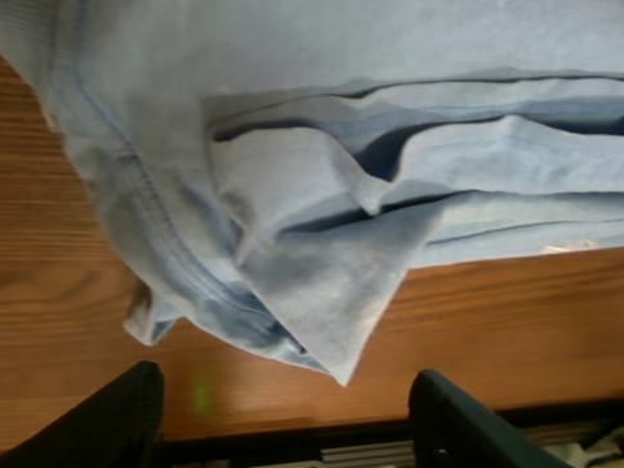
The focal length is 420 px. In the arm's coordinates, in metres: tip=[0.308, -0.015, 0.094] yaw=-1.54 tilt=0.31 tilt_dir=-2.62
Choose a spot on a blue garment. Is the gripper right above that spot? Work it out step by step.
Blue garment: pixel (324, 144)
Spot straight below the gripper: (257, 195)
Offset right in the image ≈ 0.023 m
Offset up in the image ≈ 0.018 m
Image right, in the arm's axes = (cos(yaw), sin(yaw)) = (cos(-1.54), sin(-1.54)) = (0.031, -1.000)
Image up, in the arm's axes = (-sin(yaw), cos(yaw)) = (1.000, 0.031)
Move = offset right · image right + offset up · image up = 0.023 · (0.031, -1.000) + 0.018 · (1.000, 0.031) = (0.019, -0.022) m
Target = tip + move = (0.308, -0.015) + (0.019, -0.022) = (0.327, -0.037) m
Distance to move = √(0.019² + (-0.022)²) = 0.029 m
Lined up (within 0.02 m)? 0.029 ≥ 0.02, so no
